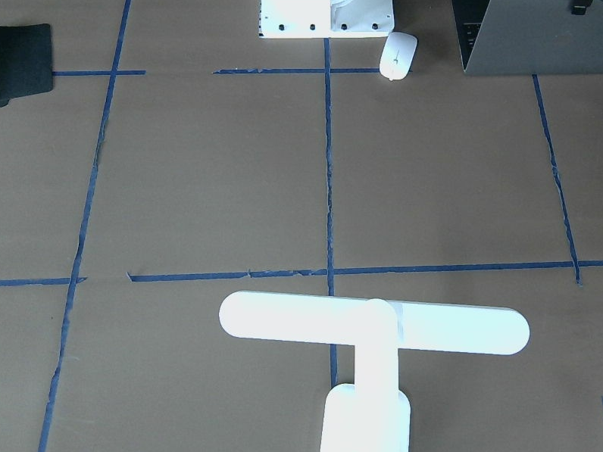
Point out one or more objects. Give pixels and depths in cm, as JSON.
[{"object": "black mouse pad", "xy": [13, 60], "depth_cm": 97.8}, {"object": "white computer mouse", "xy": [398, 53], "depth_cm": 99.2}, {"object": "white desk lamp", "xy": [365, 426], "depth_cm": 42.3}]
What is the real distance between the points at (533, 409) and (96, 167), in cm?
80.0
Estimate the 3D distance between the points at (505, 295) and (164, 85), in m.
0.711
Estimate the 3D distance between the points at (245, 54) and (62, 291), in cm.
52.6
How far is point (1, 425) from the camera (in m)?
0.725
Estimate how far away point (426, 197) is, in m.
0.897
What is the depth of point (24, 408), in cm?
73.0
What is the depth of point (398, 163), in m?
0.920
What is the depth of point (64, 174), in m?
0.885
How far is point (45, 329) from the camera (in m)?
0.780
